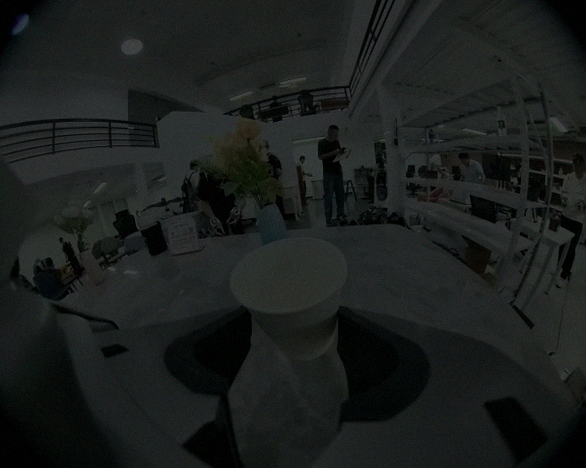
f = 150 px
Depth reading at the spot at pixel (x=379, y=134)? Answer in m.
About 4.23 m.
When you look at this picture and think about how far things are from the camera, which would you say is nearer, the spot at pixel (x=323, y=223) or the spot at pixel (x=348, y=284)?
That's the spot at pixel (x=348, y=284).
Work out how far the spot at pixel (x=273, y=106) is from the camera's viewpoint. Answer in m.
I'd say 4.13 m.
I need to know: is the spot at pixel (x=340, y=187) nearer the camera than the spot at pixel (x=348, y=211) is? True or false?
true
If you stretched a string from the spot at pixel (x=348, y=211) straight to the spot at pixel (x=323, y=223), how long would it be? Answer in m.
Around 1.05 m.
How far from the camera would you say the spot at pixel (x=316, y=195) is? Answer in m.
5.08 m, roughly.
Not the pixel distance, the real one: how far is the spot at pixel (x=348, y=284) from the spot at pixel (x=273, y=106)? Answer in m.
~5.82 m
